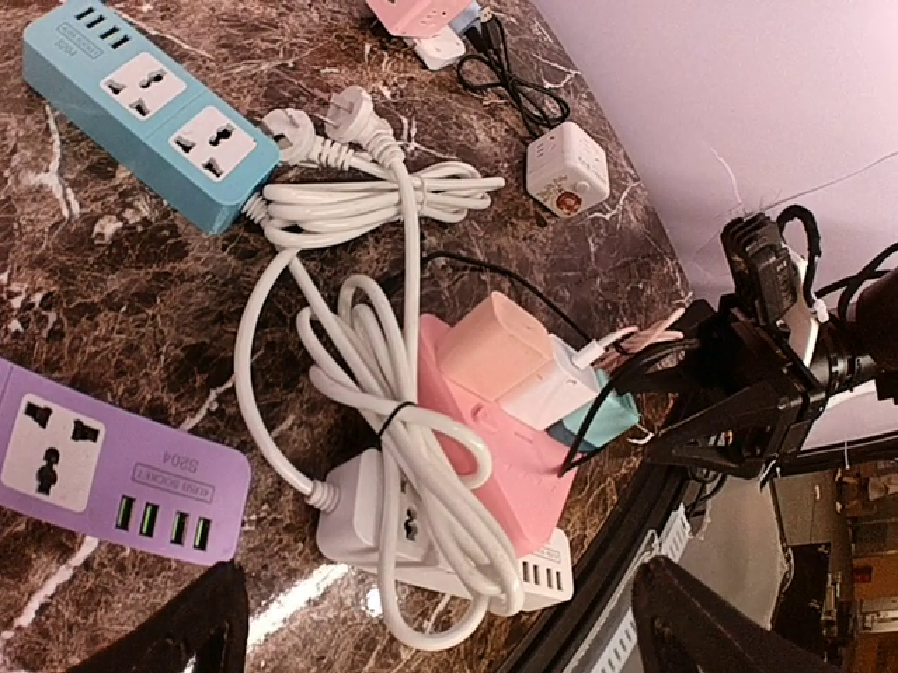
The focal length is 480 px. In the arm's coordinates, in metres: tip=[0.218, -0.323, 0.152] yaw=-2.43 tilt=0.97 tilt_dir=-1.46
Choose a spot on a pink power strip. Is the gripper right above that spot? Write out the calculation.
Pink power strip: pixel (525, 494)
Where the gripper would land: (250, 537)
Offset right in the picture ≈ 0.115 m
Offset up in the picture ≈ 0.023 m
Picture right, in the arm's axes = (cos(yaw), sin(yaw)) = (cos(-2.43), sin(-2.43)) = (-0.757, -0.653)
Picture up, in the arm's axes = (-sin(yaw), cos(yaw)) = (0.653, -0.757)
Move = offset right · picture right + offset up · picture up = 0.115 · (-0.757, -0.653) + 0.023 · (0.653, -0.757) = (-0.072, -0.093) m
Target = tip + move = (0.218, -0.323) + (-0.072, -0.093) = (0.146, -0.416) m
Length of the move = √((-0.072)² + (-0.093)²) = 0.118 m
Lined up (within 0.02 m)? 0.118 ≥ 0.02, so no
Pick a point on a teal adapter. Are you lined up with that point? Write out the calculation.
Teal adapter: pixel (191, 147)
Where the gripper would land: (250, 537)
Offset right in the picture ≈ -0.060 m
Offset up in the picture ≈ 0.171 m
Picture right, in the arm's axes = (cos(yaw), sin(yaw)) = (cos(-2.43), sin(-2.43)) = (-0.757, -0.653)
Picture up, in the arm's axes = (-sin(yaw), cos(yaw)) = (0.653, -0.757)
Move = offset right · picture right + offset up · picture up = -0.060 · (-0.757, -0.653) + 0.171 · (0.653, -0.757) = (0.157, -0.090) m
Target = tip + move = (0.218, -0.323) + (0.157, -0.090) = (0.375, -0.413) m
Length of the move = √(0.157² + (-0.090)²) = 0.181 m
Lined up (within 0.02 m)? 0.181 ≥ 0.02, so no
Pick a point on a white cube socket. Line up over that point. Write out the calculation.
White cube socket: pixel (566, 161)
Where the gripper would land: (250, 537)
Offset right in the picture ≈ 0.200 m
Offset up in the picture ≈ 0.272 m
Picture right, in the arm's axes = (cos(yaw), sin(yaw)) = (cos(-2.43), sin(-2.43)) = (-0.757, -0.653)
Picture up, in the arm's axes = (-sin(yaw), cos(yaw)) = (0.653, -0.757)
Move = offset right · picture right + offset up · picture up = 0.200 · (-0.757, -0.653) + 0.272 · (0.653, -0.757) = (0.026, -0.337) m
Target = tip + move = (0.218, -0.323) + (0.026, -0.337) = (0.244, -0.660) m
Length of the move = √(0.026² + (-0.337)²) = 0.338 m
Lined up to begin with (within 0.02 m)? 0.338 ≥ 0.02, so no
